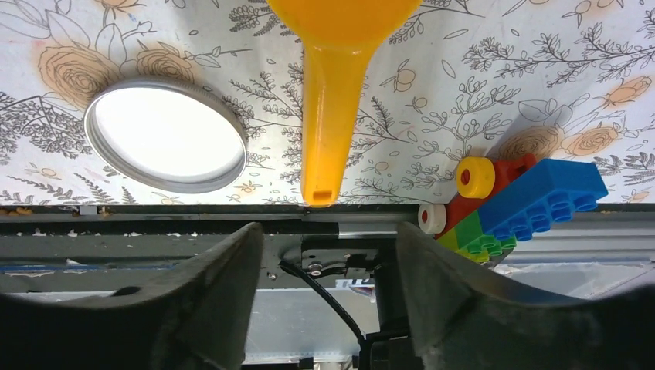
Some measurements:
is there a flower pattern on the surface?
yes, there is
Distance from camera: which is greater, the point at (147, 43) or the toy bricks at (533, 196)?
the toy bricks at (533, 196)
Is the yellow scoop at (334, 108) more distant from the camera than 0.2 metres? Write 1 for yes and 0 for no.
0
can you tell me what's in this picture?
a gripper's view of a floral-patterned surface with a yellow scoop-like utensil, a round silver-rimmed object and some colorful toy bricks near the edge.
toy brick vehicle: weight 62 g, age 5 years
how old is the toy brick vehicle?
the toy brick vehicle is 5 years old.
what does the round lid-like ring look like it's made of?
its rim looks like metal.
